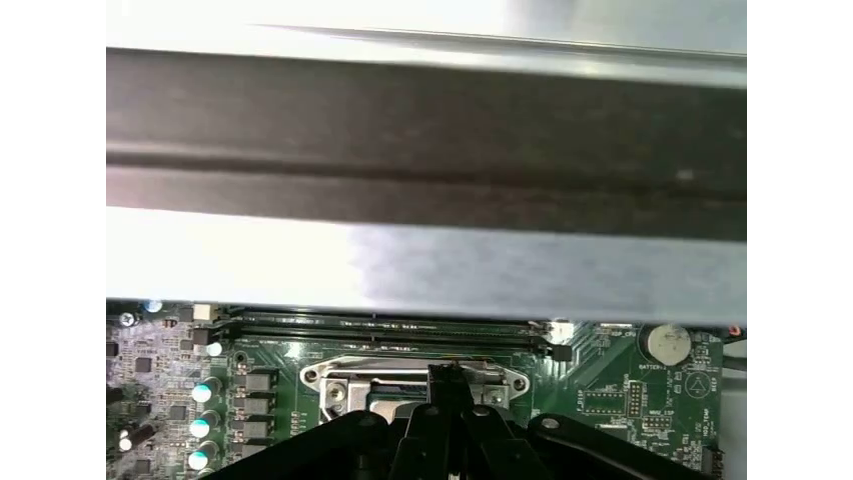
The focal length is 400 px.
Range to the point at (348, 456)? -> 3.5 inches from the camera.
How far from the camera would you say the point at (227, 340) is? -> Looks like 6.8 inches.
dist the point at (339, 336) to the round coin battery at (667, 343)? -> About 5.8 inches apart.
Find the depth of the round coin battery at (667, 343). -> It's about 7.0 inches away.
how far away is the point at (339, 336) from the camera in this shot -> Roughly 7.0 inches.
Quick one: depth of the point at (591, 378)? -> Estimated at 7.2 inches.
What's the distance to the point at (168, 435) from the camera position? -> Maybe 6.9 inches.
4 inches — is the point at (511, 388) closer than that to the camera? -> No
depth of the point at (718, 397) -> Looks like 7.2 inches.
